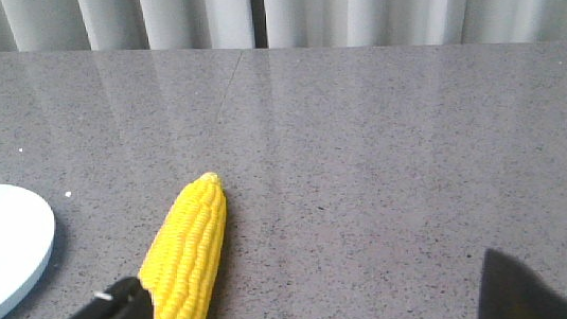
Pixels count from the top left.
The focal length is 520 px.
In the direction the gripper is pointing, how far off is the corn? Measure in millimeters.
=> Approximately 187mm.
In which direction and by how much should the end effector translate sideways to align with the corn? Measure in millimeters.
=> Left 88mm.
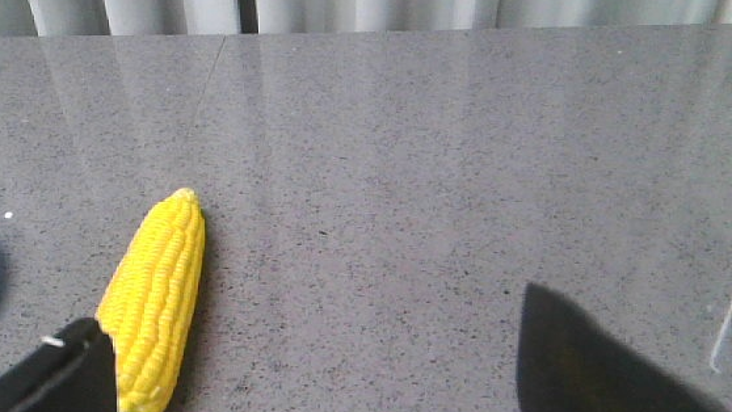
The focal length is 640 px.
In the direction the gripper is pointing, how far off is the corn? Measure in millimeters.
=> Approximately 186mm.
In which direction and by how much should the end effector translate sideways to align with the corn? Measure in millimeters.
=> Left 87mm.
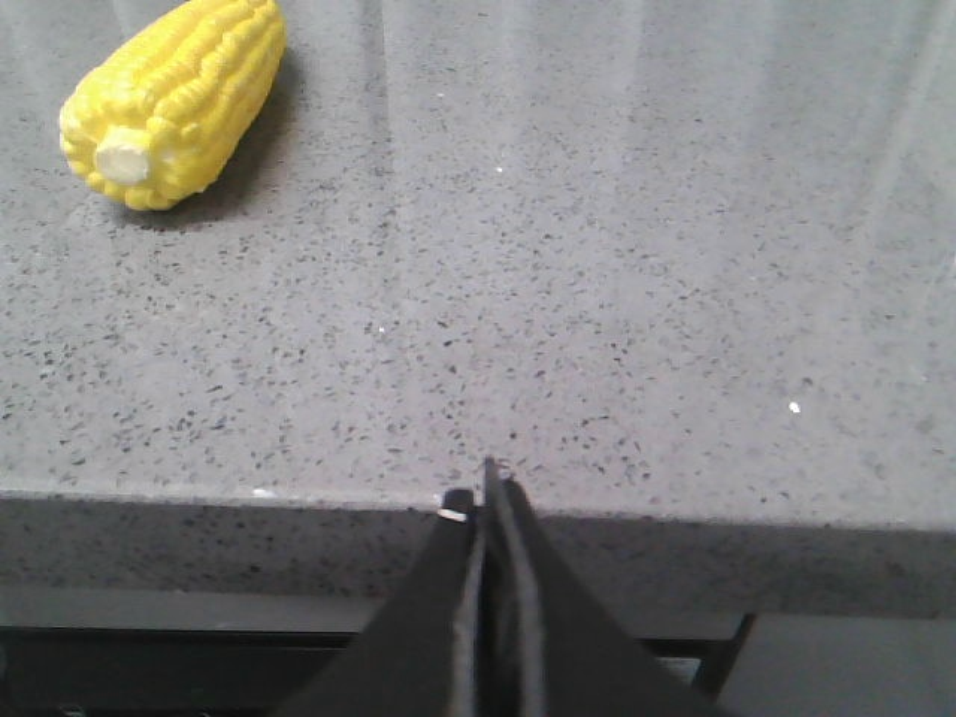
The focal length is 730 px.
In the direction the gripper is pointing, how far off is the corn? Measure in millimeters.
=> Approximately 138mm.
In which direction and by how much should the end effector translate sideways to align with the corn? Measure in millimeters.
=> Left 102mm.
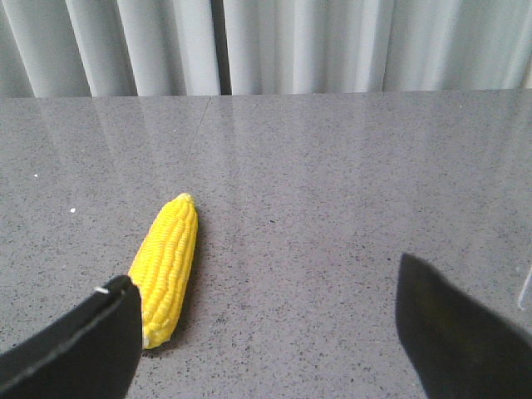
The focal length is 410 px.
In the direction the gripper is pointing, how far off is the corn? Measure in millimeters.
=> Approximately 187mm.
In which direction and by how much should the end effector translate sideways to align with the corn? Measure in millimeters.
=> Left 87mm.
